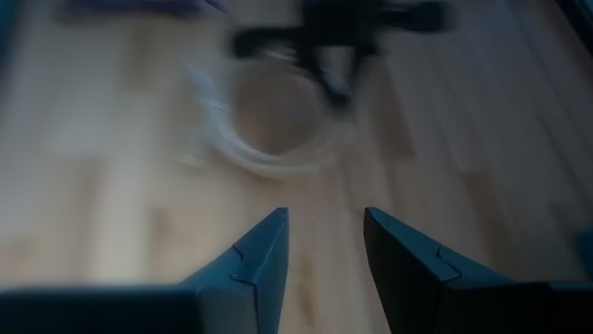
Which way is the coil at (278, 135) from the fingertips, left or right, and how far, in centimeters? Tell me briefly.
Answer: Approximately 3.5 centimeters left.
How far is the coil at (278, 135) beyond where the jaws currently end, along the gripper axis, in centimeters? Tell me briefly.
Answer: That'd be 21.0 centimeters.
